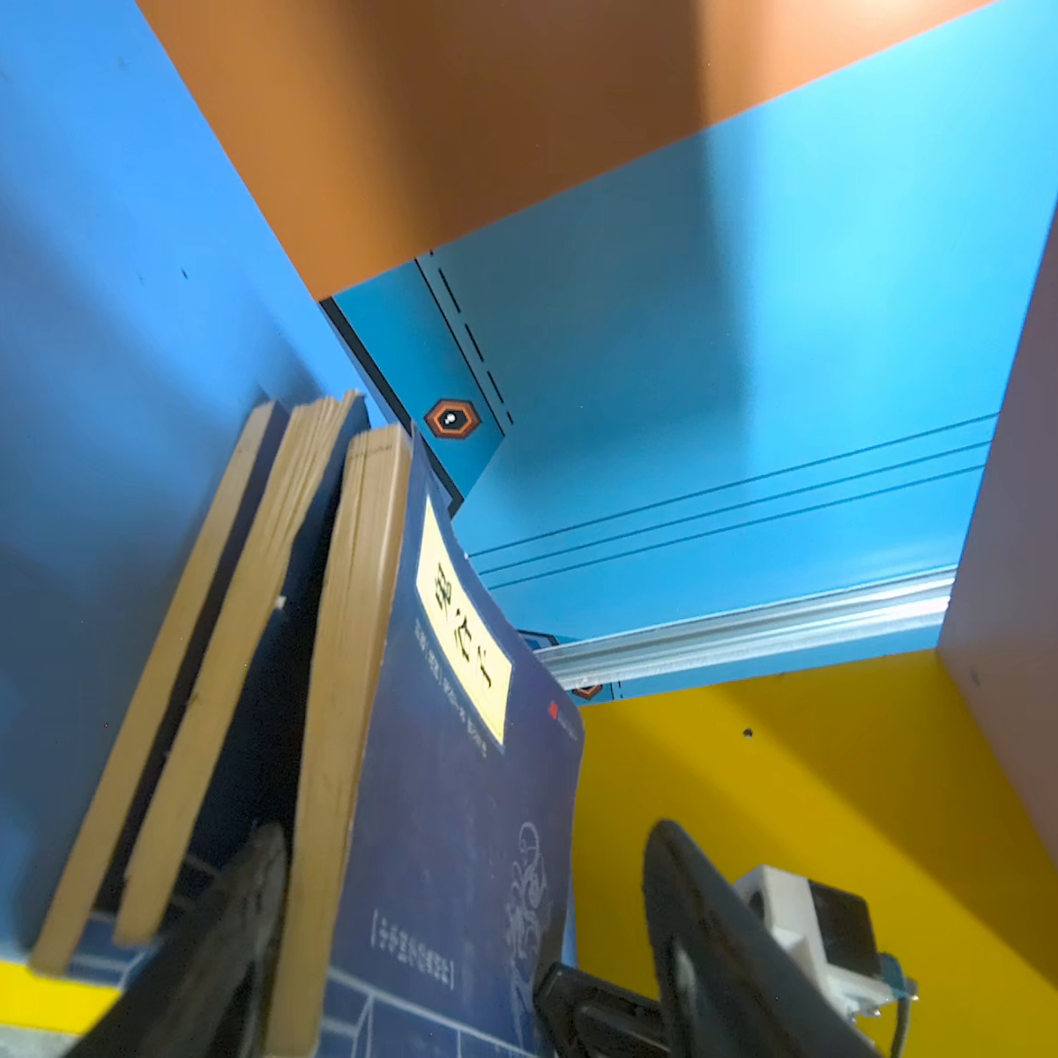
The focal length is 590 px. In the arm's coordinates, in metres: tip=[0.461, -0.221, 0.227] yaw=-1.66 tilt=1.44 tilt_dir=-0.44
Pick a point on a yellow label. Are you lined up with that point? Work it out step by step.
Yellow label: at (482, 666)
Going straight down, the gripper lands at: (352, 875)
Error right in the picture ~ 0.072 m
Error up in the picture ~ 0.074 m
Picture right, in the arm's axes = (cos(yaw), sin(yaw)) = (cos(-1.66), sin(-1.66)) = (-0.089, -0.996)
Picture up, in the arm's axes = (-sin(yaw), cos(yaw)) = (0.996, -0.089)
Move = error right * picture right + error up * picture up = 0.072 * (-0.089, -0.996) + 0.074 * (0.996, -0.089) = (0.067, -0.078) m
New position = tip + move = (0.461, -0.221) + (0.067, -0.078) = (0.528, -0.299) m
Length of the move = sqrt(0.067**2 + (-0.078)**2) = 0.103 m
Lined up (within 0.02 m)? 0.103 >= 0.02, so no
